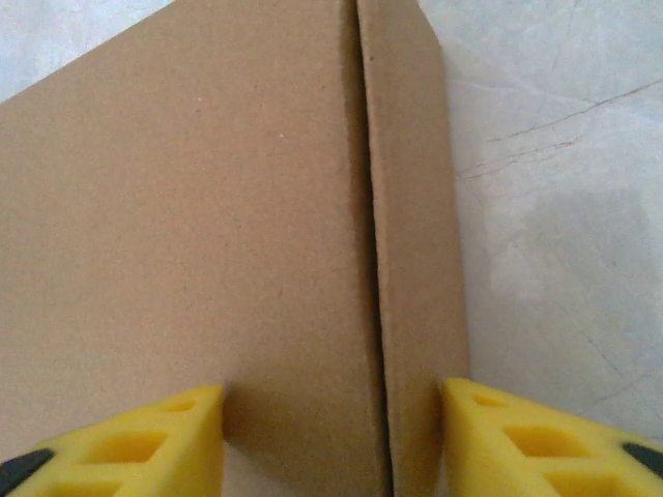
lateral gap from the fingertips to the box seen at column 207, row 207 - 0.028 metres to the left
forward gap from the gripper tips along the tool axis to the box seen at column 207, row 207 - 0.019 metres
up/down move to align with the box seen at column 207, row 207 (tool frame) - 0.040 metres up
